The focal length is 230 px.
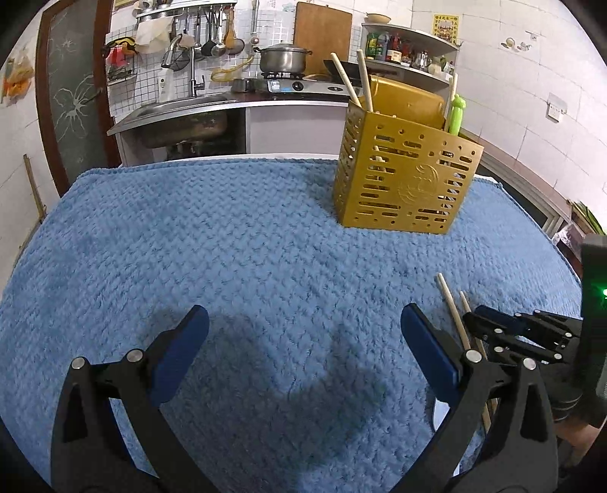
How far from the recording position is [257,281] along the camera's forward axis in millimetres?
192

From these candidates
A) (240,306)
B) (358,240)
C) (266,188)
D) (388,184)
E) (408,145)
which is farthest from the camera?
(266,188)

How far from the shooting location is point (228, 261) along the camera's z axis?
0.205 meters

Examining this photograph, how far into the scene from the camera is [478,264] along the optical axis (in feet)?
0.764

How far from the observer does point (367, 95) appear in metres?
0.162

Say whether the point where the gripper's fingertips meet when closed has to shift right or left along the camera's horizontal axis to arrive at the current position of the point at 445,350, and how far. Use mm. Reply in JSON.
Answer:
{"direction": "right", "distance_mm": 53}

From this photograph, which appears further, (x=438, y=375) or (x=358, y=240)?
(x=358, y=240)

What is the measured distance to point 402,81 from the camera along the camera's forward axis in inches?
61.18

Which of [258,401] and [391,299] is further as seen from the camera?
[391,299]

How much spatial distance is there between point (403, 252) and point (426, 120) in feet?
0.572

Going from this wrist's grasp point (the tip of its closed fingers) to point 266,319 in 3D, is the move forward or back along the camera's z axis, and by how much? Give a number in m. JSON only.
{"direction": "forward", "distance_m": 0.037}

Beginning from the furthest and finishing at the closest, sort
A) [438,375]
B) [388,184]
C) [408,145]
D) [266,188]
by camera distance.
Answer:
[266,188]
[388,184]
[408,145]
[438,375]

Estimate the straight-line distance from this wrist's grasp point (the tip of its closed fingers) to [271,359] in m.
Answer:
0.052

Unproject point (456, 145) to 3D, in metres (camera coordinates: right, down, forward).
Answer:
(0.160, -0.100, 0.190)

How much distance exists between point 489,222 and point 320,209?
310 millimetres

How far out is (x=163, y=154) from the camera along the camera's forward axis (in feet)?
4.217

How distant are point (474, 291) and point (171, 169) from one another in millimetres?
460

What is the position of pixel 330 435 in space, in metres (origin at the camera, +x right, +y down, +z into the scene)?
(0.017, 0.119, 0.107)

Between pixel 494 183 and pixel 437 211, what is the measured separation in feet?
1.430

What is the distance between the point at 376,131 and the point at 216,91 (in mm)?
1383

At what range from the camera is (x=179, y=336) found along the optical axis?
3.06 inches

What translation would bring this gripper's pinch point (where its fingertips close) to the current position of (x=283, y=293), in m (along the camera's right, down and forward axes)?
(-0.016, 0.007, 0.056)

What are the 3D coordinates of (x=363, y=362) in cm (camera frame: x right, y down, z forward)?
(4.3, 8.5, 14.7)

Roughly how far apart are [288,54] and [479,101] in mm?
1310

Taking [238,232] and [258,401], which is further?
[238,232]

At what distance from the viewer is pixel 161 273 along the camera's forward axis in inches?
7.25

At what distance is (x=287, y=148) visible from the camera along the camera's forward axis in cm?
111.2
